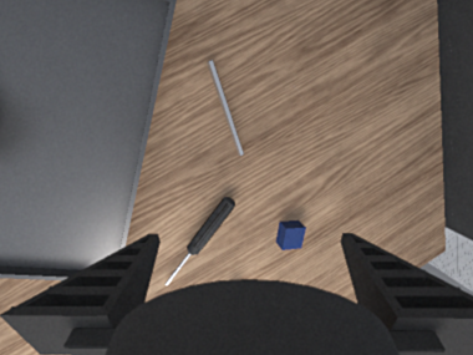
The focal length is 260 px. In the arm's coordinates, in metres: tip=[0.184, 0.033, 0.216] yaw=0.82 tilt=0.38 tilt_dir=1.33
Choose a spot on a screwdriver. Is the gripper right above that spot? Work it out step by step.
Screwdriver: at (207, 231)
Going straight down, the gripper lands at: (198, 157)
Error right in the picture ≈ -0.001 m
Error up in the picture ≈ -0.071 m
Picture right, in the arm's axes = (cos(yaw), sin(yaw)) = (cos(0.82), sin(0.82)) = (0.682, 0.731)
Picture up, in the arm's axes = (-sin(yaw), cos(yaw)) = (-0.731, 0.682)
Move = error right · picture right + error up · picture up = -0.001 · (0.682, 0.731) + (-0.071) · (-0.731, 0.682) = (0.051, -0.049) m
Goal = tip + move = (0.184, 0.033) + (0.051, -0.049) = (0.235, -0.016) m
Distance to move = √(0.051² + (-0.049)²) = 0.071 m
Lined up (within 0.02 m)? 0.071 ≥ 0.02, so no
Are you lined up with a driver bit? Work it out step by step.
Driver bit: at (224, 106)
Going straight down, the gripper lands at: (198, 157)
Error right in the picture ≈ 0.026 m
Error up in the picture ≈ 0.044 m
Picture right, in the arm's axes = (cos(yaw), sin(yaw)) = (cos(0.82), sin(0.82)) = (0.682, 0.731)
Picture up, in the arm's axes = (-sin(yaw), cos(yaw)) = (-0.731, 0.682)
Move = error right · picture right + error up · picture up = 0.026 · (0.682, 0.731) + 0.044 · (-0.731, 0.682) = (-0.014, 0.049) m
Goal = tip + move = (0.184, 0.033) + (-0.014, 0.049) = (0.170, 0.082) m
Distance to move = √((-0.014)² + 0.049²) = 0.051 m
Lined up (within 0.02 m)? 0.051 ≥ 0.02, so no
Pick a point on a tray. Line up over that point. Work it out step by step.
Tray: at (29, 79)
Going straight down, the gripper lands at: (198, 157)
Error right in the picture ≈ -0.112 m
Error up in the picture ≈ 0.069 m
Picture right, in the arm's axes = (cos(yaw), sin(yaw)) = (cos(0.82), sin(0.82)) = (0.682, 0.731)
Picture up, in the arm's axes = (-sin(yaw), cos(yaw)) = (-0.731, 0.682)
Move = error right · picture right + error up · picture up = -0.112 · (0.682, 0.731) + 0.069 · (-0.731, 0.682) = (-0.127, -0.035) m
Goal = tip + move = (0.184, 0.033) + (-0.127, -0.035) = (0.057, -0.002) m
Distance to move = √((-0.127)² + (-0.035)²) = 0.132 m
Lined up before moving (within 0.02 m)? 0.132 ≥ 0.02, so no
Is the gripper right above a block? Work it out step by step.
Block: at (290, 234)
Going straight down, the gripper lands at: (198, 157)
Error right in the picture ≈ 0.092 m
Error up in the picture ≈ -0.094 m
Picture right, in the arm's axes = (cos(yaw), sin(yaw)) = (cos(0.82), sin(0.82)) = (0.682, 0.731)
Picture up, in the arm's axes = (-sin(yaw), cos(yaw)) = (-0.731, 0.682)
Move = error right · picture right + error up · picture up = 0.092 · (0.682, 0.731) + (-0.094) · (-0.731, 0.682) = (0.131, 0.003) m
Goal = tip + move = (0.184, 0.033) + (0.131, 0.003) = (0.315, 0.036) m
Distance to move = √(0.131² + 0.003²) = 0.131 m
Lined up (within 0.02 m)? 0.131 ≥ 0.02, so no
